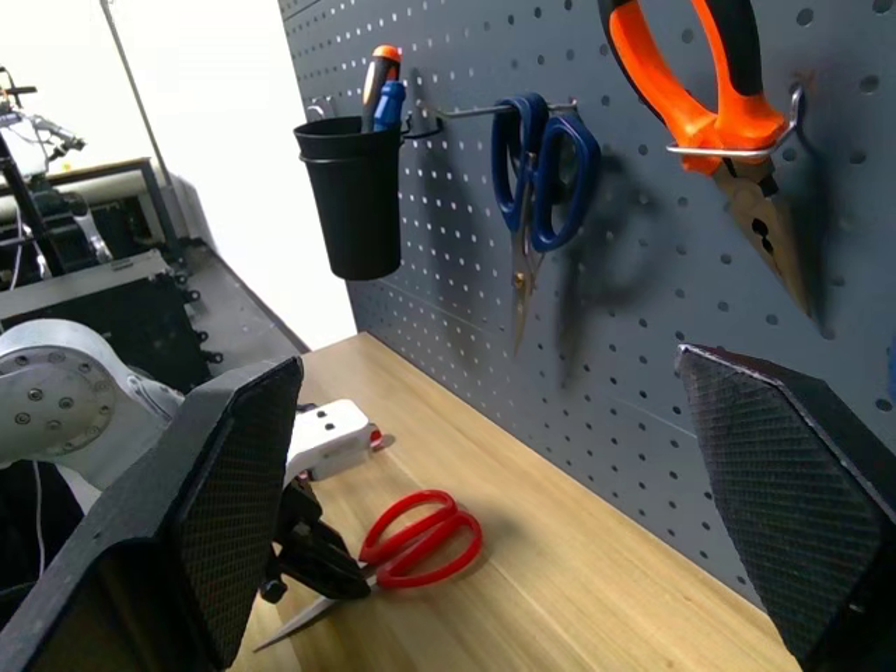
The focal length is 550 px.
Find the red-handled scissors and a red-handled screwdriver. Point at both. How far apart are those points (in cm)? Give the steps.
Red-handled scissors: at (389, 559), depth ≈ 41.0 cm
Red-handled screwdriver: at (384, 69), depth ≈ 41.2 cm
Difference across the image ≈ 36.8 cm
Depth difference = 41.2 - 41.0 = 0.2 cm
Straight-line distance = √(difference across the image² + depth difference²) = √(36.8² + 0.2²) = 36.8 cm
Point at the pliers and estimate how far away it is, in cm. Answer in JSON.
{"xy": [725, 146], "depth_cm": 19.9}
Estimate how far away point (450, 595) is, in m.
0.375
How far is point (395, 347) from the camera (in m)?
0.720
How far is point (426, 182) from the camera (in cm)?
48.5
